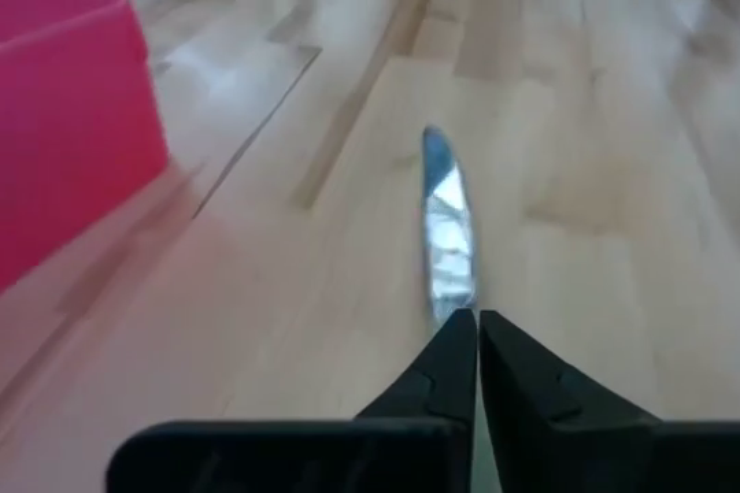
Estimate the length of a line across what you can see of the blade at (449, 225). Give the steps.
Physical size ≈ 1.8 cm
Edge pixels: (423, 228), (470, 224)
Size in the image = √((470 - 423)² + (228 - 224)²) = 47 px
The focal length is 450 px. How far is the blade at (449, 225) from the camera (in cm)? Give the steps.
Distance = focal length × physical size / size in the image = 450 × 1.8 / 47 = 17.2 cm
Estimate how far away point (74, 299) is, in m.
0.148
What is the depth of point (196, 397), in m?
0.127
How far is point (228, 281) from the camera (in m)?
0.157
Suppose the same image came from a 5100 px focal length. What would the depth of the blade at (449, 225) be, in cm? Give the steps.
Distance = focal length × physical size / size in the image = 5100 × 1.8 / 47 = 195.3 cm
